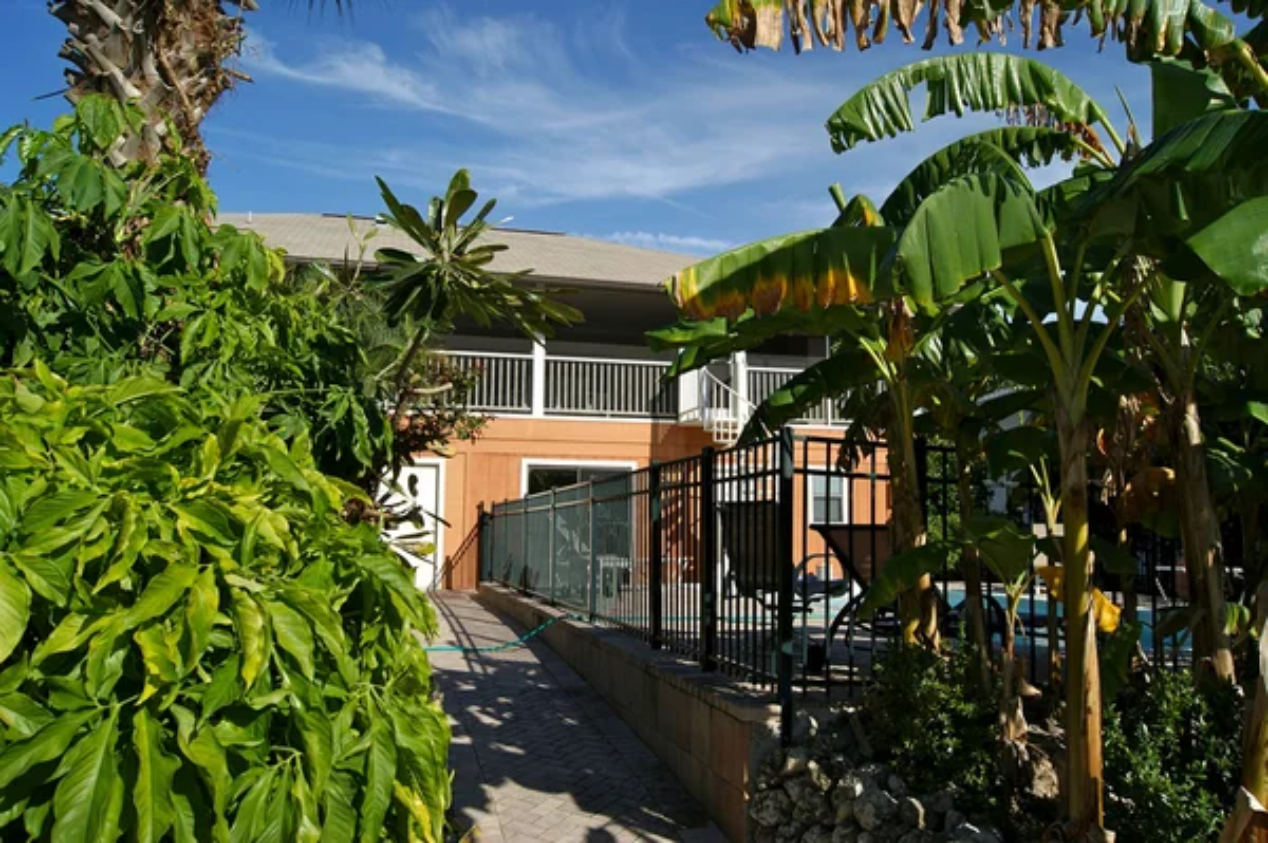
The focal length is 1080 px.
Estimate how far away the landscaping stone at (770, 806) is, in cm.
559.4
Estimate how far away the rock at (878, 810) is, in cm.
508.6
